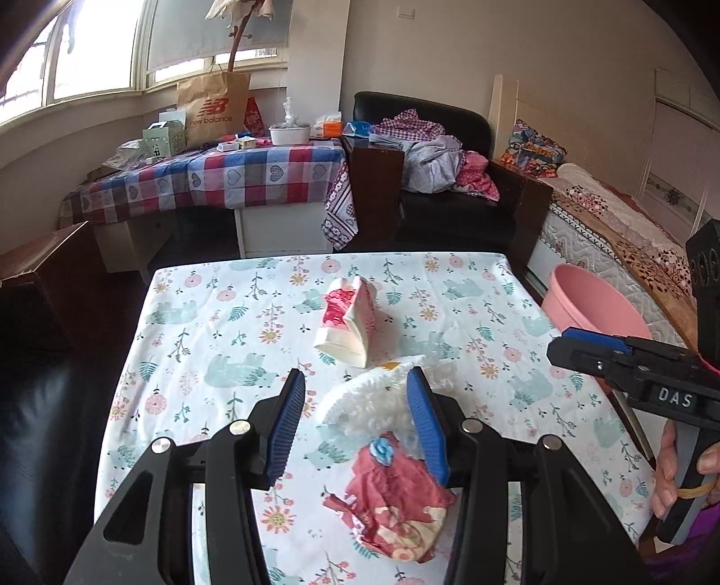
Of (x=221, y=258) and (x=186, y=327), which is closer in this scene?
(x=186, y=327)

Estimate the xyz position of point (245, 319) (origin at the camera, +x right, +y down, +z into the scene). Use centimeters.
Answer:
(-12.1, 1.5, 28.0)

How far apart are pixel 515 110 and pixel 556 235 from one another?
91.2cm

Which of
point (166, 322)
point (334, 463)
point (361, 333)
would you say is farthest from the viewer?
point (166, 322)

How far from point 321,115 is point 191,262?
39.54 inches

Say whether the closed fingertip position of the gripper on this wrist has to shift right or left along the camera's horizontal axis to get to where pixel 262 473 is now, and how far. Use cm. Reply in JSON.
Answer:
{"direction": "left", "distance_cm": 2.7}

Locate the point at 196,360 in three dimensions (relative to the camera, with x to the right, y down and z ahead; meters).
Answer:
(-0.157, 0.053, 0.232)

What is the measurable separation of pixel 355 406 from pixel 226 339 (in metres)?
0.150

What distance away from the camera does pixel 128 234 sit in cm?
85.8

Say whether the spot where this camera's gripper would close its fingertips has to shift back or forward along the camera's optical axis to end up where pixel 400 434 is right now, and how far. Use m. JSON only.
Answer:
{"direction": "forward", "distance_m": 0.038}

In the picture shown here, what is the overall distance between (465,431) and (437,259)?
0.342 meters

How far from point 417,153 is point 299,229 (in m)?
0.630

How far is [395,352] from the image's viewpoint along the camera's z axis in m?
0.270

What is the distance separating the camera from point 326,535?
0.443 ft

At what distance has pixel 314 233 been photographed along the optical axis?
1.048 meters

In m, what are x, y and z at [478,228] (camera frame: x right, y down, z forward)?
(0.492, -0.319, 1.038)

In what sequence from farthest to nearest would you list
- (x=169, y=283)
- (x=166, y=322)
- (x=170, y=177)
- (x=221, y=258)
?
(x=221, y=258) > (x=170, y=177) > (x=169, y=283) > (x=166, y=322)

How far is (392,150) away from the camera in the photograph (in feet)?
2.756

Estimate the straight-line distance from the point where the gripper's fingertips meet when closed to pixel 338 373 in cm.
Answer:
11.8

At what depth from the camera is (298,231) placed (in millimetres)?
1046

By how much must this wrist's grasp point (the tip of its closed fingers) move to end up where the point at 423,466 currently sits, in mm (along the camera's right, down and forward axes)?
(41, 67, 21)

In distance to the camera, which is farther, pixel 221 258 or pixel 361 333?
pixel 221 258

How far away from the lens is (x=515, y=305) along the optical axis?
13.54 inches

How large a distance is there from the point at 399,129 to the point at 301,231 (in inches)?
28.97

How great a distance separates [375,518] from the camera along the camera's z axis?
0.127m

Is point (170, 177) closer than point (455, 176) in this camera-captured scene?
Yes

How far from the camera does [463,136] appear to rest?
1.268 metres
